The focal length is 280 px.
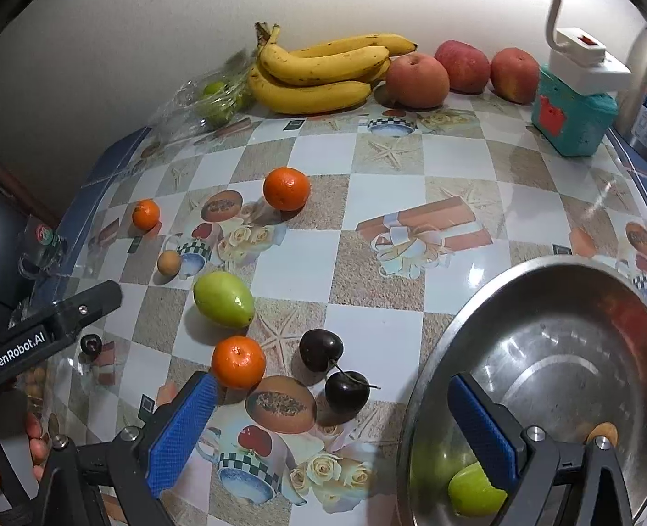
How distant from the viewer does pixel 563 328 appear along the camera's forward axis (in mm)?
142

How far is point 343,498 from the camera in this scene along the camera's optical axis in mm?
131

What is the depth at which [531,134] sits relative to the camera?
0.749 ft

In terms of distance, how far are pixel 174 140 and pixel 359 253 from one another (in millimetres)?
395

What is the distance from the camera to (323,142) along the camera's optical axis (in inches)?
10.95

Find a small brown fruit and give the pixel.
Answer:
(603,433)

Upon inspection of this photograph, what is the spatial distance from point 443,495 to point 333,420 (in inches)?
3.46

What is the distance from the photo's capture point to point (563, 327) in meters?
0.142

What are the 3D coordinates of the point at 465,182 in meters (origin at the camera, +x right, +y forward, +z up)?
(0.121, 0.214, 0.072)

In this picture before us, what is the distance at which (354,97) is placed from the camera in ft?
0.933

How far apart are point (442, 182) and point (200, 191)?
0.256 m

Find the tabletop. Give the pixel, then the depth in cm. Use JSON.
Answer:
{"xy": [377, 172], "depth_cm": 24.2}

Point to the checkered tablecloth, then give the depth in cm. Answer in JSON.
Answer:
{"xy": [423, 208], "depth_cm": 21.3}

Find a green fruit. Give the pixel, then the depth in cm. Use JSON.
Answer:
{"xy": [474, 490], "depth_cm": 9.3}

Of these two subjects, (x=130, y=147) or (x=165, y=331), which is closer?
(x=165, y=331)

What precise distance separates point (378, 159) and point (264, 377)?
0.690ft

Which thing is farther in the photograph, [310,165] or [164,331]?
[310,165]

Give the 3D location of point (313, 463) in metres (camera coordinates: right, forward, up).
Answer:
(-0.007, 0.146, -0.127)

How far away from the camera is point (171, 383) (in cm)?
19.8

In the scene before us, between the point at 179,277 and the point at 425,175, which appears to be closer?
the point at 425,175

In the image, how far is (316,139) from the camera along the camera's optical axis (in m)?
0.283
